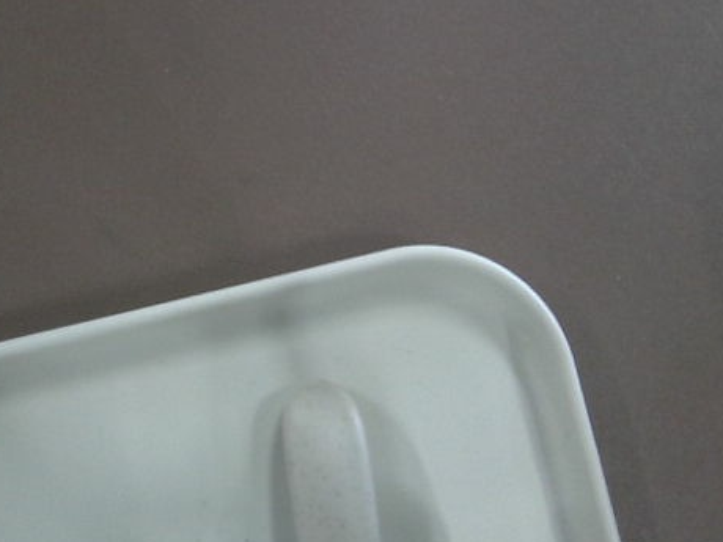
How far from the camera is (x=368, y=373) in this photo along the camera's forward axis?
0.553ft

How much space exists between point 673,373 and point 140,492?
0.128 m

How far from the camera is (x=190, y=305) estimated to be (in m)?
0.157

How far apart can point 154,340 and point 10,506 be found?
4.7cm

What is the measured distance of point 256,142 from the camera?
0.557ft

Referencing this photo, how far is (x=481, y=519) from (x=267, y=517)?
0.160 ft

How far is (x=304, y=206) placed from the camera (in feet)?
0.561

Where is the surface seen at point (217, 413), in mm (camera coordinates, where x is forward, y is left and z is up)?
(162, 32, -32)

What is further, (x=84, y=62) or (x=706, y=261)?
(x=706, y=261)

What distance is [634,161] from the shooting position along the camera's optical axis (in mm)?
185

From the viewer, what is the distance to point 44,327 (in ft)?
0.523

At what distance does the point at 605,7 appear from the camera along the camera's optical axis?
186mm

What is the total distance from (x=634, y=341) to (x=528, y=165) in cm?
5.0

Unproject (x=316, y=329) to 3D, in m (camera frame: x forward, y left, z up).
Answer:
(0.166, 0.010, -0.013)

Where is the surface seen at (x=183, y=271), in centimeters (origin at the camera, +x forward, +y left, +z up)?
(16.5, 4.1, 0.0)

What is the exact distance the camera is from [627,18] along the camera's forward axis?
0.187 metres

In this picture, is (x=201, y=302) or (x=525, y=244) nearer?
(x=201, y=302)

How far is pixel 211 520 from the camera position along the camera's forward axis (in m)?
0.160

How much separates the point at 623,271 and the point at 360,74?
80mm

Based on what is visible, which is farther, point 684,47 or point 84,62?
point 684,47

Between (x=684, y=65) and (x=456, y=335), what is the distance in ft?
0.298
